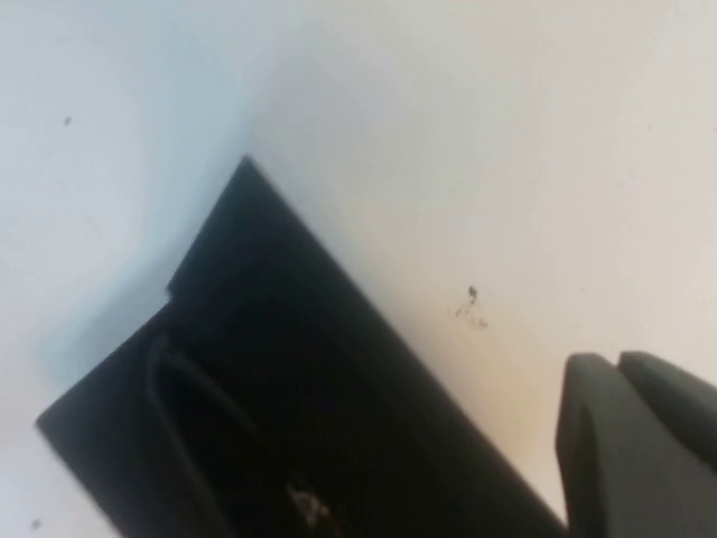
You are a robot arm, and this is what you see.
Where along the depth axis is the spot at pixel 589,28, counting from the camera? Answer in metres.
0.276 metres.

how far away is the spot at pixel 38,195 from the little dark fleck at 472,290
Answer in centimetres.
19.3 centimetres.

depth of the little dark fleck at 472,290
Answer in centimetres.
27.3 centimetres.

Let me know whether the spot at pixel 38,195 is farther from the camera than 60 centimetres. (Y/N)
N.

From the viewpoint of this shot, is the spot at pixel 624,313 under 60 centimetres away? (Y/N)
Y.

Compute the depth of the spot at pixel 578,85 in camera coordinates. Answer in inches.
10.5 inches.

